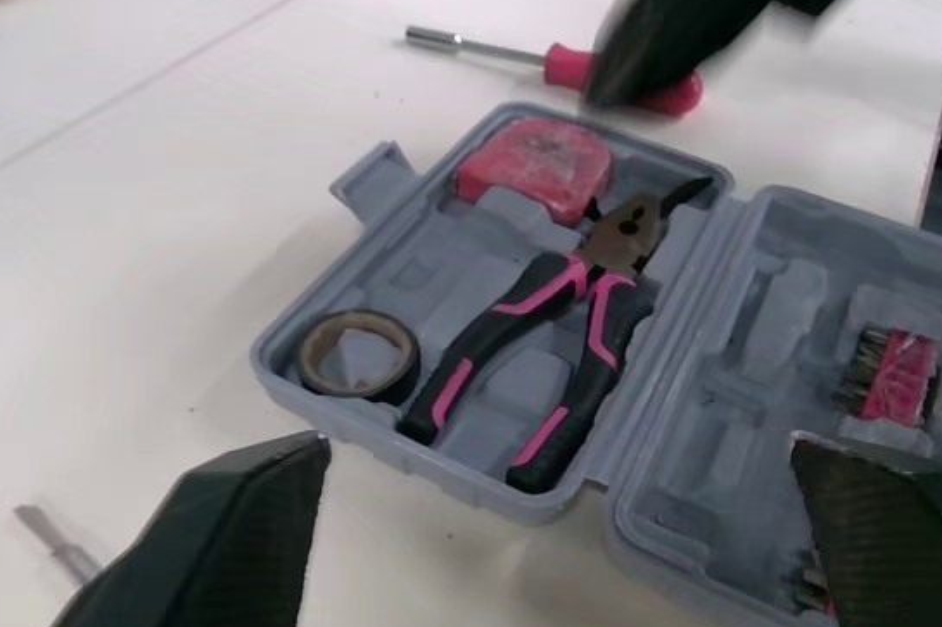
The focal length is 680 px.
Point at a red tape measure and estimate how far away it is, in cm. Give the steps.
Pixel: (529, 163)
Endpoints: (476, 150), (605, 184)
Size in pixels = sqrt((605 - 476)^2 + (184 - 150)^2) = 133 px
Physical size ≈ 6.0 cm
Distance = focal length * physical size / size in pixels = 680 * 6.0 / 133 = 30.7 cm
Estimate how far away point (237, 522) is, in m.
0.07
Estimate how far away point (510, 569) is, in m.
0.21
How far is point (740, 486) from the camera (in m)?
0.23
